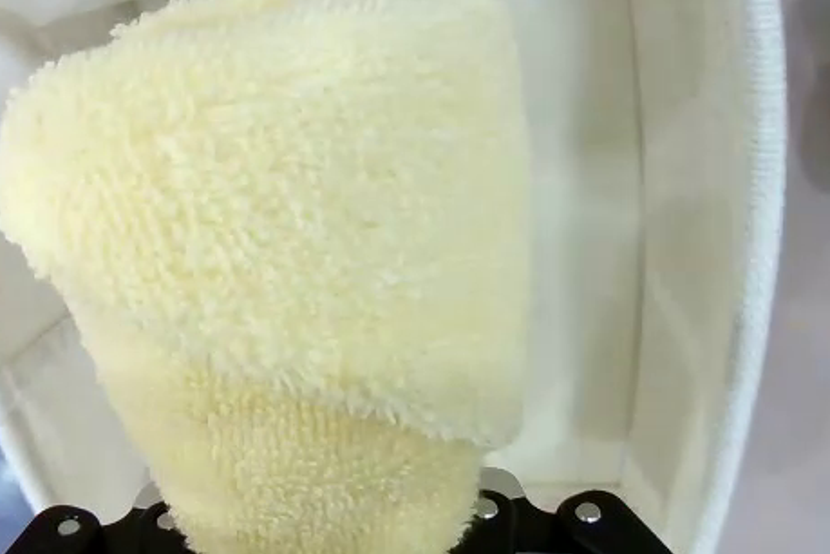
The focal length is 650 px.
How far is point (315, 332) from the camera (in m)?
0.075
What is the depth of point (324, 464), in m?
0.083
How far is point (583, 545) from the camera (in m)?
0.092
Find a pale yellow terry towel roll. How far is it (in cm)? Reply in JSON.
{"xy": [290, 225], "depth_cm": 7.1}
